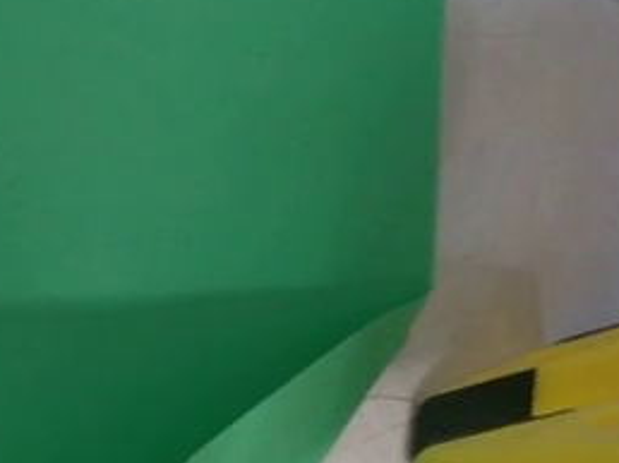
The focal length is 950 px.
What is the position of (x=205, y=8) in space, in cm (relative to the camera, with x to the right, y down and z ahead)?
(-1.6, -3.2, 14.2)

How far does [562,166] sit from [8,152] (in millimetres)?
114

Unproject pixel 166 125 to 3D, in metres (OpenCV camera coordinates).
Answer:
(-0.021, -0.015, 0.139)

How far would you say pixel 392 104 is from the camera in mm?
167

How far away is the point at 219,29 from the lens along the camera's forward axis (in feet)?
0.473

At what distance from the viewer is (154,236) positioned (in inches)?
5.46

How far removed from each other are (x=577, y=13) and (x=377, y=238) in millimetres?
63

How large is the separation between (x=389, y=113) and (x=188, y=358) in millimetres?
55

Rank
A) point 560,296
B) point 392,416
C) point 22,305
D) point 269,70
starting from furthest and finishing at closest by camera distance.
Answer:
point 560,296 > point 392,416 > point 269,70 > point 22,305

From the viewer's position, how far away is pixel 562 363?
0.172 metres

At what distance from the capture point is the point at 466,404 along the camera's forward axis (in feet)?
0.571

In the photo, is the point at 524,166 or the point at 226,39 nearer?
the point at 226,39

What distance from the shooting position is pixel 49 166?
5.00 inches

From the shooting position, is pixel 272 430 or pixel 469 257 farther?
pixel 469 257

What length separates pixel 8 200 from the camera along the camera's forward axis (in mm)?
124

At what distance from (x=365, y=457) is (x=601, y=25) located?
96 mm

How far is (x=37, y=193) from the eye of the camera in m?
0.126

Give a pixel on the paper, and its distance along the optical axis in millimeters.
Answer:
[135,154], 136 millimeters
